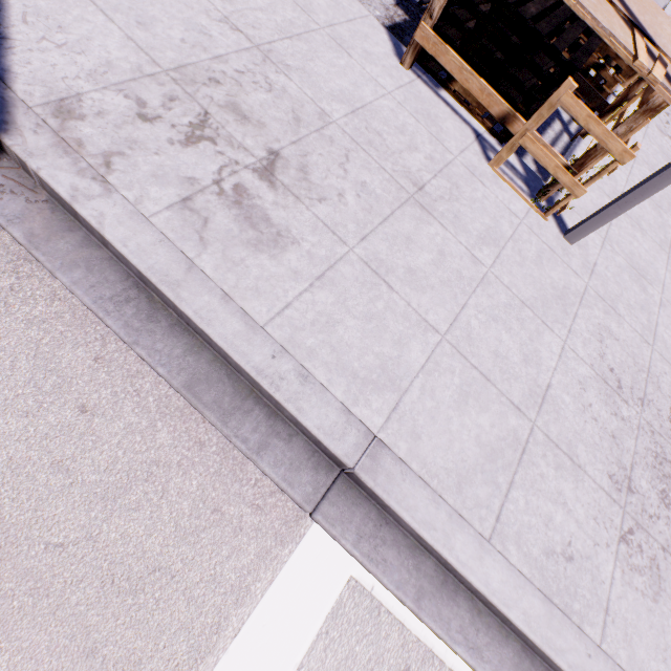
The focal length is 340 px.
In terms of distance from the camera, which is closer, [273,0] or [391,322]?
[391,322]

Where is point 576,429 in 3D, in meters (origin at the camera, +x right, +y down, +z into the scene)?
(2.52, 0.98, 3.51)

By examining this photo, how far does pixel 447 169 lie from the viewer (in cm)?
438

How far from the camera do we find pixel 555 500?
3.08 meters

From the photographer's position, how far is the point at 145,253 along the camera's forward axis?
252 cm

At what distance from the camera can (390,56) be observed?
491 cm

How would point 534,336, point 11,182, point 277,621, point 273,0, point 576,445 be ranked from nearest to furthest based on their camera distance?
point 277,621 < point 11,182 < point 576,445 < point 534,336 < point 273,0

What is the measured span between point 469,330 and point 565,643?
2611mm

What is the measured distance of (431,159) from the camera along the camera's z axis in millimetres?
4332

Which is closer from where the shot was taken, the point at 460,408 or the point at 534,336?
the point at 460,408

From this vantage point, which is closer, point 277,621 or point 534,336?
point 277,621

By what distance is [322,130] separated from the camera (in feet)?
12.4

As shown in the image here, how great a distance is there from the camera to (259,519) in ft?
7.91

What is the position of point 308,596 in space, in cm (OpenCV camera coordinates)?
(-19, 183, 235)

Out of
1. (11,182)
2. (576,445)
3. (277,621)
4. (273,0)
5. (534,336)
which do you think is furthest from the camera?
(273,0)

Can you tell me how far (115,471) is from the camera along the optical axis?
2.22 metres

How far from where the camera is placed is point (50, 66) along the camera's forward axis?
2.83 metres

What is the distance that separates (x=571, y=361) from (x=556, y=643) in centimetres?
266

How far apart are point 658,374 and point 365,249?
433 centimetres

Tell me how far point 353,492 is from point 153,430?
5.14ft

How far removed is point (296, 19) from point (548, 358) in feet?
17.4

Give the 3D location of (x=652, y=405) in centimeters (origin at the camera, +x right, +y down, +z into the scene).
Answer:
(391, 86, 413)

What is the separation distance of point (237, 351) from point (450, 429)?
76.1 inches
